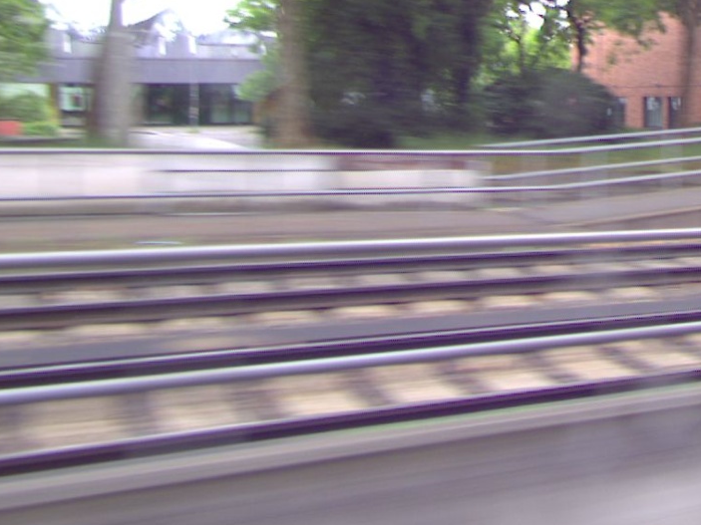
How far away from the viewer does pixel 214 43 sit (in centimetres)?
7373

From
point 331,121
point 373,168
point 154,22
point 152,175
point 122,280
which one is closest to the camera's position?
point 122,280

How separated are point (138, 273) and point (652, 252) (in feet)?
18.2

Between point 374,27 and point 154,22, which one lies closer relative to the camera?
point 374,27

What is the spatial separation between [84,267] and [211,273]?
3.50 feet

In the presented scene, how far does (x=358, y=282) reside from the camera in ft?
28.4

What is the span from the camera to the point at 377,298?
27.8 ft

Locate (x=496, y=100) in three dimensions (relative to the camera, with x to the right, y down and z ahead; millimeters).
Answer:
(3736, -4044, 25347)

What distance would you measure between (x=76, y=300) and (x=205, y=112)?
5630 cm

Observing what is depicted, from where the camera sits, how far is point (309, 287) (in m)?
8.45

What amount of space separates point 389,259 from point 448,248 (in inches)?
25.3

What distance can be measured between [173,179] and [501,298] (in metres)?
5.47

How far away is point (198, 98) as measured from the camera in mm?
62833

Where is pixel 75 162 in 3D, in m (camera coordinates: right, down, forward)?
(-3.08, -1.14, 12.27)

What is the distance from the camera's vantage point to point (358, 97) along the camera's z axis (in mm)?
25455

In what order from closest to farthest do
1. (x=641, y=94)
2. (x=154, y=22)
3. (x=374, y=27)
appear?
(x=374, y=27)
(x=641, y=94)
(x=154, y=22)

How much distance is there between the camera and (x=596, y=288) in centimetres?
894

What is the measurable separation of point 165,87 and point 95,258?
177ft

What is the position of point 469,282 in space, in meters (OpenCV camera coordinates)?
(1.05, 0.18, 8.85)

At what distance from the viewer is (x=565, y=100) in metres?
26.0

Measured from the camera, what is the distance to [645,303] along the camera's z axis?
291 inches

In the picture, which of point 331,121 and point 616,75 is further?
point 616,75

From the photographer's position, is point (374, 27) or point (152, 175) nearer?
point (152, 175)
